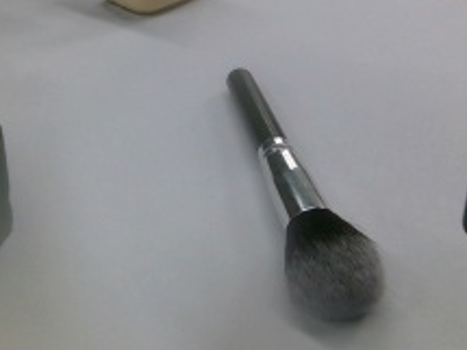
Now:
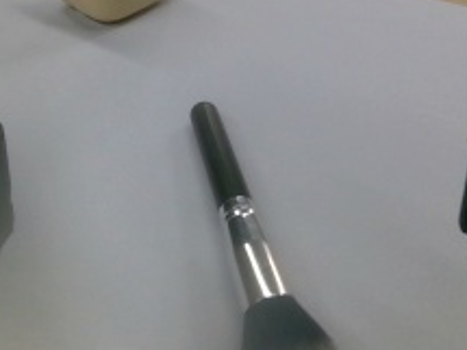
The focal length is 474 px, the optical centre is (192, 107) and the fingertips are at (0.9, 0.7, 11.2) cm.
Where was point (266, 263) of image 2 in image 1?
[305, 185]
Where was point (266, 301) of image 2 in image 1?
[305, 213]
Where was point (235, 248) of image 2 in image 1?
[275, 177]
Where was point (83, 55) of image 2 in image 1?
[121, 39]
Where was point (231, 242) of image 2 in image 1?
[270, 173]
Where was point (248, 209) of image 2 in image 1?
[286, 148]
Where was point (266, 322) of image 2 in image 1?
[307, 227]
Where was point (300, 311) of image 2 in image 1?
[339, 220]
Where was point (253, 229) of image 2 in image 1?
[290, 161]
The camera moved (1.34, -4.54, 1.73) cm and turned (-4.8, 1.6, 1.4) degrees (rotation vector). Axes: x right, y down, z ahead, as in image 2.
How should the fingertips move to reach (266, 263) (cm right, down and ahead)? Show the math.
Same point in image 1: (305, 185)
Lens distortion: small
Without the rotation = (305, 185) rotated by (4.8, -1.6, -1.4) degrees = (291, 142)
Parallax in y = 142 − 263 = -121 px
Pixels from centre = 142 − 107 = 35 px
Depth = (focal length × move down − pixels from centre × move ahead) ÷ parallax = (474 × (-4.54) − 35 × 1.73) ÷ (-121) = (-2151.96 − 60.55) ÷ (-121) = -2212.51 ÷ (-121) = 18.3 cm
Right of the camera = (x − centre x) × depth ÷ focal length = (266 − 192) × 18.3 ÷ 474 = 2.9 cm
Down from the camera = (y − centre y) × depth ÷ focal length = (263 − 107) × 18.3 ÷ 474 = 6.0 cm
Offset = (right, down, depth) − fingertips = (2.9, 6.0, 18.3) − (0.9, 0.7, 11.2) = (2.0, 5.3, 7.1) cm
Between the fingers? no
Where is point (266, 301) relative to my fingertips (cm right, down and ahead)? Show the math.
Same point in image 1: (305, 213)
Lens distortion: small
Without the rotation = (305, 213) rotated by (4.8, -1.6, -1.4) degrees = (292, 169)
Parallax in y = 169 − 301 = -132 px
Pixels from centre = 169 − 107 = 62 px
Depth = (focal length × move down − pixels from centre × move ahead) ÷ parallax = (474 × (-4.54) − 62 × 1.73) ÷ (-132) = (-2151.96 − 107.26) ÷ (-132) = -2259.22 ÷ (-132) = 17.1 cm
Right of the camera = (x − centre x) × depth ÷ focal length = (266 − 192) × 17.1 ÷ 474 = 2.7 cm
Down from the camera = (y − centre y) × depth ÷ focal length = (301 − 107) × 17.1 ÷ 474 = 7.0 cm
Offset = (right, down, depth) − fingertips = (2.7, 7.0, 17.1) − (0.9, 0.7, 11.2) = (1.8, 6.3, 5.9) cm
Between the fingers? no
